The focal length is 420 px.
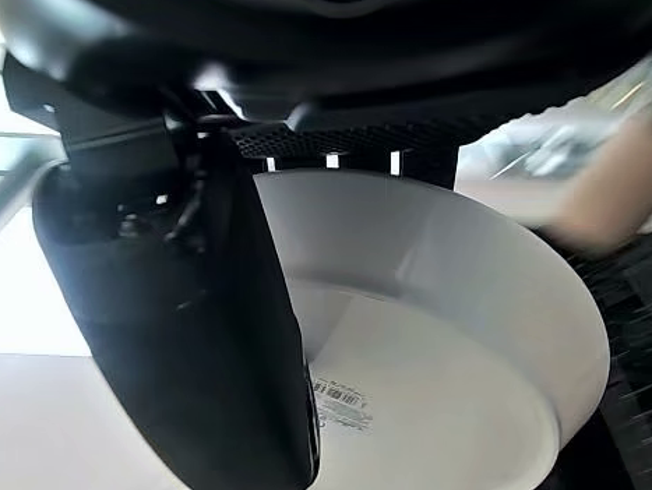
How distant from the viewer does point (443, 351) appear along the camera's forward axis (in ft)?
0.376

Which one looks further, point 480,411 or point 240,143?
point 480,411

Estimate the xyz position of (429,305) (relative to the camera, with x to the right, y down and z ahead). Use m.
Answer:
(0.026, 0.015, 0.108)

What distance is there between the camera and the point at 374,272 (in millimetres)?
109

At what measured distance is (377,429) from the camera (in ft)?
0.482

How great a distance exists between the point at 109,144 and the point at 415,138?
5.7 centimetres

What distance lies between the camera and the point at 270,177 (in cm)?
11.6

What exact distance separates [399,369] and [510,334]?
0.032 meters

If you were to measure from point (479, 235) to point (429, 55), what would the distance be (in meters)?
0.077

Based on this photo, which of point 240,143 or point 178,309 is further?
point 240,143

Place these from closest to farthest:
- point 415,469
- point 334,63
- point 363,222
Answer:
point 334,63
point 363,222
point 415,469

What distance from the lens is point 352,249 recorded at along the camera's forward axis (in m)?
0.110

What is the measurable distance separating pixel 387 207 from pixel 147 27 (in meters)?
0.080

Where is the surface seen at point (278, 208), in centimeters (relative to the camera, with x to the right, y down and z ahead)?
(-1.3, -1.0, 11.4)

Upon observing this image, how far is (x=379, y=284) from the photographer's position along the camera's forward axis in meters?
0.108

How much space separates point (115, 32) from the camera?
0.043 m

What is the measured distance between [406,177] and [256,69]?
76mm

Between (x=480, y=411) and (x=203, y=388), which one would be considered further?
(x=480, y=411)

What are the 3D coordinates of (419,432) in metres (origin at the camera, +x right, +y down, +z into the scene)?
(0.032, 0.064, 0.143)

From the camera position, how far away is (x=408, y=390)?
12.9 centimetres

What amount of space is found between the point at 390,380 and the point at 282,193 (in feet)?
0.215

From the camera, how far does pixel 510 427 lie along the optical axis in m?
0.130

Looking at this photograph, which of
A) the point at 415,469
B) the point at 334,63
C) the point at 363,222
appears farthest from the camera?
the point at 415,469
